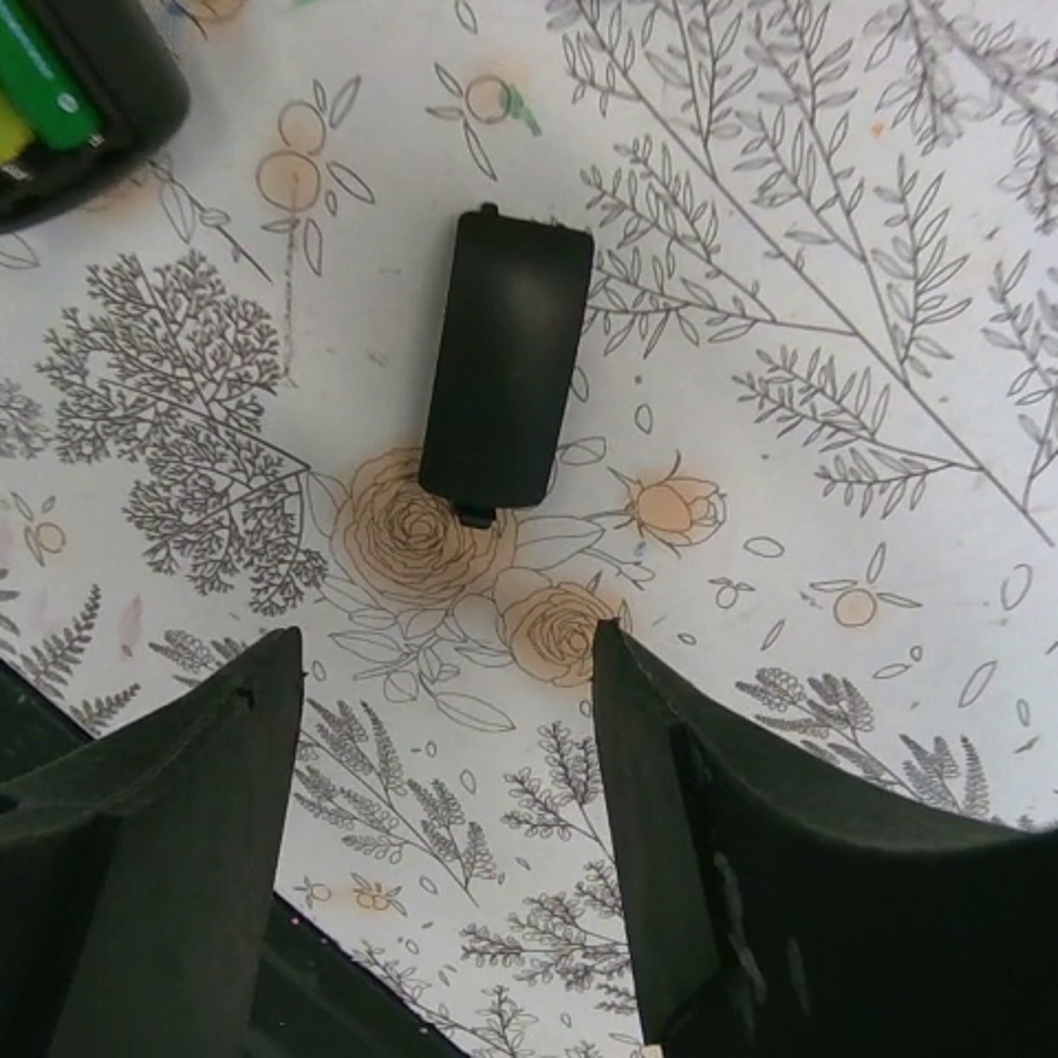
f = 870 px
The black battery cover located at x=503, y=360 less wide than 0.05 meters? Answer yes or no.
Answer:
Yes.
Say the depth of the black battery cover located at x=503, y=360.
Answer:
Approximately 17.0 centimeters.
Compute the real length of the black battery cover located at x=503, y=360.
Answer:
Best guess, 6.2 centimeters.
